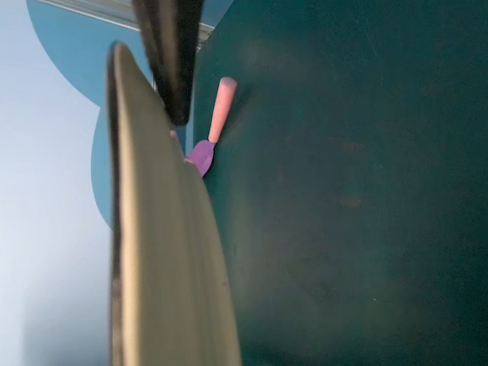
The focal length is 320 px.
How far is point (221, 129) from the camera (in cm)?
52.1
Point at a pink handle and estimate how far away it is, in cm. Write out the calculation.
Location: (227, 84)
Opposite edges: (213, 142), (229, 77)
Size in pixels = √((229 - 213)² + (142 - 77)²) = 67 px
Real size ≈ 9.9 cm
Depth = focal length · real size / size in pixels = 320 · 9.9 / 67 = 47.3 cm
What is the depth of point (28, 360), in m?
0.505
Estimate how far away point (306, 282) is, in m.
0.325
